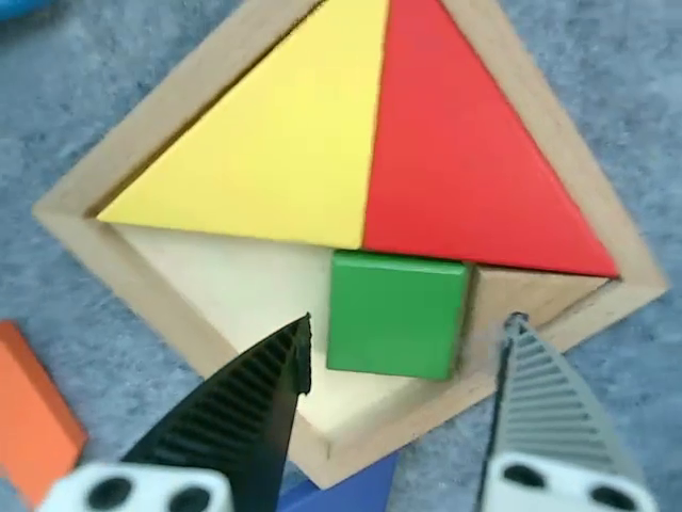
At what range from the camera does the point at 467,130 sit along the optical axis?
0.382 feet

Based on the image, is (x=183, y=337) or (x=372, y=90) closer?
(x=372, y=90)

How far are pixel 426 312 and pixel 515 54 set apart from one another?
67mm

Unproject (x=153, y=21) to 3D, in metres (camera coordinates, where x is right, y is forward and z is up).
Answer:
(-0.048, 0.122, 0.059)

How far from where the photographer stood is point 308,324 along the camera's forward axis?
12.6 cm

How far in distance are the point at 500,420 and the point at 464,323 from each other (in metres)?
0.054

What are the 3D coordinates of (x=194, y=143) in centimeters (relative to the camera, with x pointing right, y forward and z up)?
(-3.7, 12.0, 2.8)

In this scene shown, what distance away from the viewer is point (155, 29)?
0.122m

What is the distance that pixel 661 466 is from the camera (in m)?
0.162

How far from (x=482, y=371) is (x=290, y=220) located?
71 mm

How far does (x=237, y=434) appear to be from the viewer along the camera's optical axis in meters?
0.089

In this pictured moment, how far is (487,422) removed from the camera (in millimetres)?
158

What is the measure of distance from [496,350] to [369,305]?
4.0 centimetres

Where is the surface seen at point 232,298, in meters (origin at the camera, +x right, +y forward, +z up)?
(-0.033, 0.141, -0.013)

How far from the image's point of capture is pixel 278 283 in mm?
139

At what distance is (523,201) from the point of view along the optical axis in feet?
0.402

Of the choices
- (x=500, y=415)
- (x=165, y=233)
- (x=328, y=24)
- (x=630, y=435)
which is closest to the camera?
(x=500, y=415)

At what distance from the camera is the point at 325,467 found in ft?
0.511

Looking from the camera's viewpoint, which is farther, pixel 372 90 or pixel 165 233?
pixel 165 233

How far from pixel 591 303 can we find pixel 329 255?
74 millimetres

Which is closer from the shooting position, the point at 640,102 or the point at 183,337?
the point at 640,102

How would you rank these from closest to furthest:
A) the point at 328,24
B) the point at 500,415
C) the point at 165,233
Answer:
the point at 500,415 < the point at 328,24 < the point at 165,233
